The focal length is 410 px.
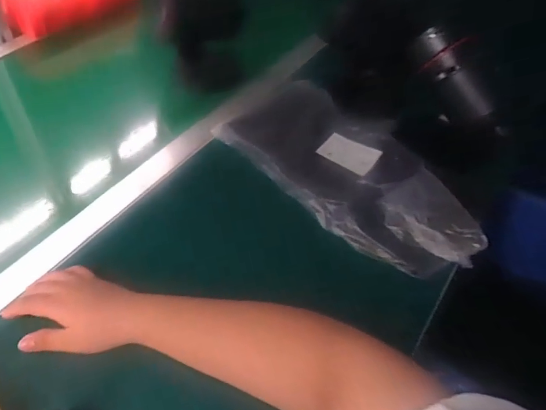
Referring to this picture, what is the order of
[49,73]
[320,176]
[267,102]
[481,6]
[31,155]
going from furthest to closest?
[31,155], [49,73], [481,6], [267,102], [320,176]

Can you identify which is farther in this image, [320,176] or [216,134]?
[216,134]

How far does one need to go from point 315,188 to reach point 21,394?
38.8cm

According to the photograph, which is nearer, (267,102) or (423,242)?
(423,242)

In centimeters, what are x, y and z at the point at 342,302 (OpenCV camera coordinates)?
(7.4, 10.9, 48.6)

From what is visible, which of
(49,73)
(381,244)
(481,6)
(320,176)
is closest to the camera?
(381,244)

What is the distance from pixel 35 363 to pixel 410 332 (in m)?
0.38

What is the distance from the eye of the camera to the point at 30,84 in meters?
0.82

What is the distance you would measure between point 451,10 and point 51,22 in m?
0.72

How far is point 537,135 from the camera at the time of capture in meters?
0.66

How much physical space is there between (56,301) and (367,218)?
0.35 m

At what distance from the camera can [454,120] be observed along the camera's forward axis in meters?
0.58

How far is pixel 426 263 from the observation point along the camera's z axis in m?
0.48

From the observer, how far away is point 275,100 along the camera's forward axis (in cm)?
59.6

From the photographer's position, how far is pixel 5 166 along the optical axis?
989 millimetres

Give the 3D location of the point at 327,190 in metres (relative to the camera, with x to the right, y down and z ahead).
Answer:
(0.063, -0.018, 0.523)

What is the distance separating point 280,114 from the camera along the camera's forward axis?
0.58m

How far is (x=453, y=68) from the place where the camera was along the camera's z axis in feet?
1.79

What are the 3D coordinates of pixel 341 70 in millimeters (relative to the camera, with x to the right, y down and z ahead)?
(121, -252, 799)

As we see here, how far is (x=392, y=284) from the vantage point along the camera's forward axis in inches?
18.84

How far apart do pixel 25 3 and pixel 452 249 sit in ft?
2.65

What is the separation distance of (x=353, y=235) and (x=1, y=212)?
97.0 centimetres

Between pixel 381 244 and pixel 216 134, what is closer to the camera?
pixel 381 244
